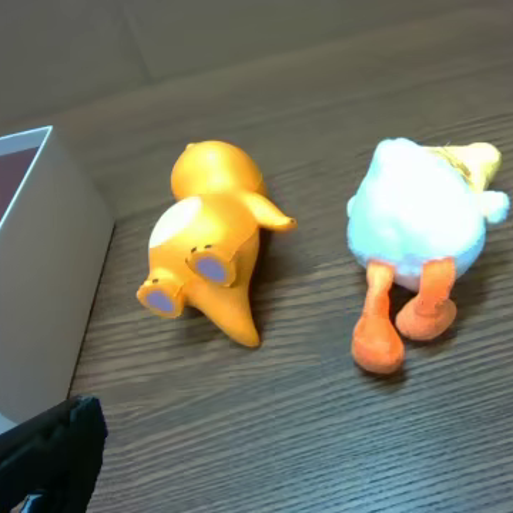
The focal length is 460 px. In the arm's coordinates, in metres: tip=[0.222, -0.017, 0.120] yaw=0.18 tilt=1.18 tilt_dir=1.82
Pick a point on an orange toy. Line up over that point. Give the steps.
Orange toy: pixel (205, 242)
Where the gripper would land: below the picture
Gap right in the picture ≈ -0.072 m
Gap up in the picture ≈ 0.131 m
Picture right, in the arm's axes = (cos(yaw), sin(yaw)) = (cos(0.18), sin(0.18)) = (0.984, 0.179)
Picture up, in the arm's axes = (-sin(yaw), cos(yaw)) = (-0.179, 0.984)
Move = gap right × picture right + gap up × picture up = -0.072 × (0.984, 0.179) + 0.131 × (-0.179, 0.984) = (-0.094, 0.116) m
New position = tip + move = (0.222, -0.017) + (-0.094, 0.116) = (0.128, 0.099) m
Distance to move = √((-0.094)² + 0.116²) = 0.149 m
Lined up already (within 0.02 m)? 0.149 ≥ 0.02, so no
